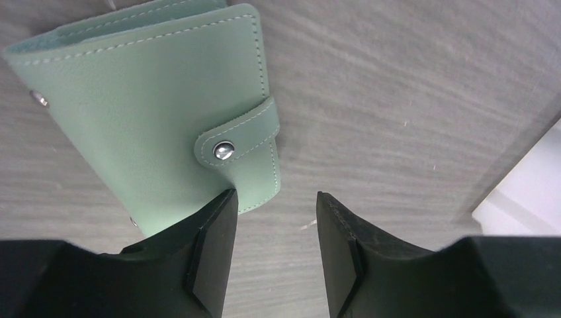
camera depth of the point at (172, 190): 0.134 metres
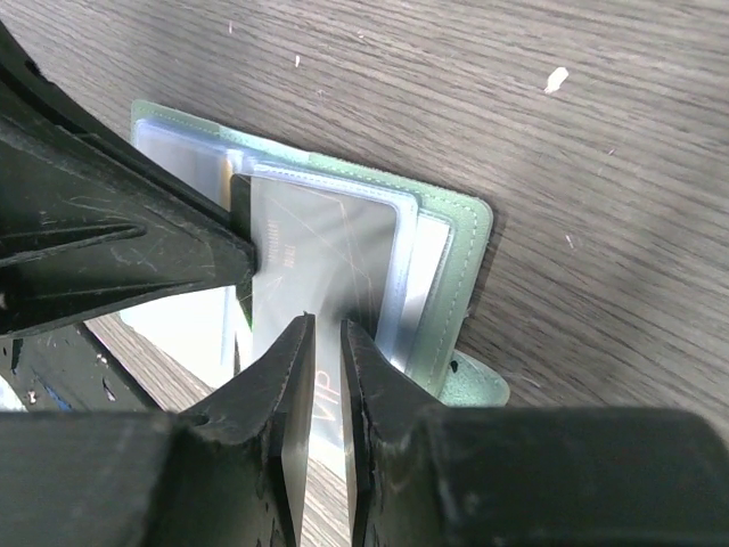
camera depth of the point at (319, 124): 0.155 metres
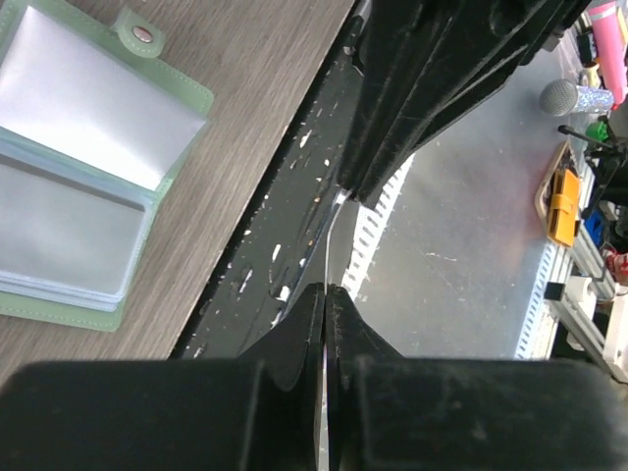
camera depth of the point at (453, 49): 0.119 metres
